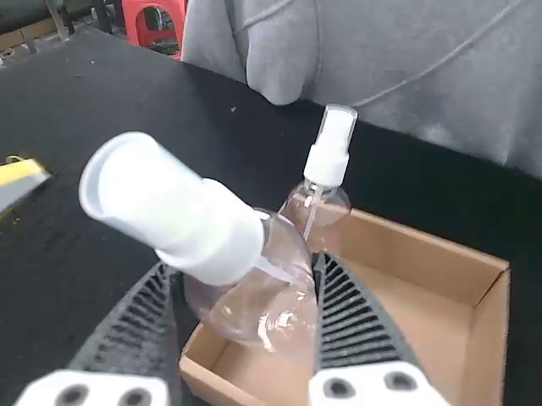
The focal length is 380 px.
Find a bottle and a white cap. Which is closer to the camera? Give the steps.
Bottle: at (243, 258), depth ≈ 10.6 cm
White cap: at (326, 164), depth ≈ 21.4 cm
Comparison: 10.6 < 21.4
Closer: bottle
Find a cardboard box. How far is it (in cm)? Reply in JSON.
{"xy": [443, 289], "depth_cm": 27.8}
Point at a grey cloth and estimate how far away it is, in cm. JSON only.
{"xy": [445, 72], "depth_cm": 34.7}
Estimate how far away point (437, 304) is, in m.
0.277
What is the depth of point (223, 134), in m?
0.404
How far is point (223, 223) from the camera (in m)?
0.097
